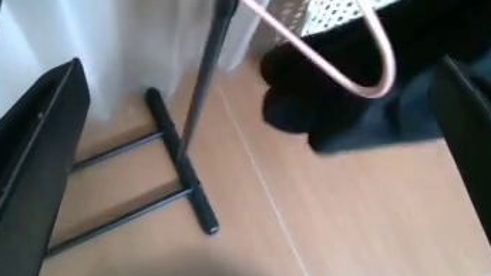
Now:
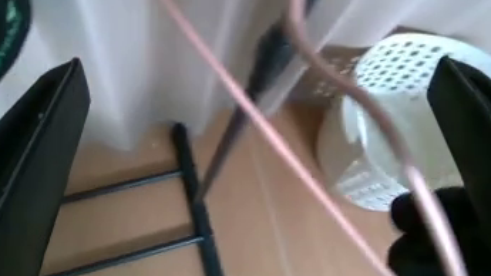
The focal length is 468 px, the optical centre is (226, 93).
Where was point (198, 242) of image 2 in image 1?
[188, 194]
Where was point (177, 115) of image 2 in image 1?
[148, 80]
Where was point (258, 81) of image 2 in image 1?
[223, 9]
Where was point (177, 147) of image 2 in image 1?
[152, 111]
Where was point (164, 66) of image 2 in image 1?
[130, 29]
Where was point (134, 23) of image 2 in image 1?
out of view
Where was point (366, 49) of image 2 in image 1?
out of view
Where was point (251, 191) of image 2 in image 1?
[229, 140]
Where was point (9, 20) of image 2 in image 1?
out of view
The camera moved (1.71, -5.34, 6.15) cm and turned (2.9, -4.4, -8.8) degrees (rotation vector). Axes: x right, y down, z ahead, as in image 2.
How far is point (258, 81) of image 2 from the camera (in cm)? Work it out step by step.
Same point in image 1: (223, 9)
Lens distortion: small
Corrected for the turn = (223, 9) rotated by (-2.9, 4.4, 8.8) degrees = (270, 36)
Disparity in y = 36 − 81 = -45 px
Pixels from centre = 36 − 93 = -57 px
Depth = (focal length × move down − pixels from centre × move ahead) ÷ disparity = (468 × (-5.34) − (-57) × 6.15) ÷ (-45) = (-2499.12 − (-350.55)) ÷ (-45) = -2148.57 ÷ (-45) = 47.7 cm
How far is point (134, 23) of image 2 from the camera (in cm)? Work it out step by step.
Same point in image 1: out of view, so can't triangulate
Estimated depth ≈ 73.2 cm
